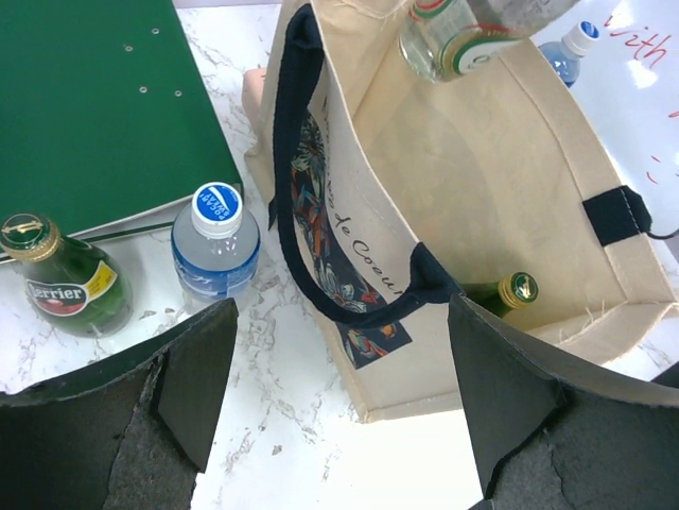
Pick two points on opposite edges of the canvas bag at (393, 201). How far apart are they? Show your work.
True size ≈ 25.1 cm
Opposite edges: (281, 246), (588, 124)
Apparent size = √((588 − 281)² + (246 − 124)²) = 330 px
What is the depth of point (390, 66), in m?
0.41
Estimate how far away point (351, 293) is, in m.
0.35
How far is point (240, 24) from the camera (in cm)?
57.6
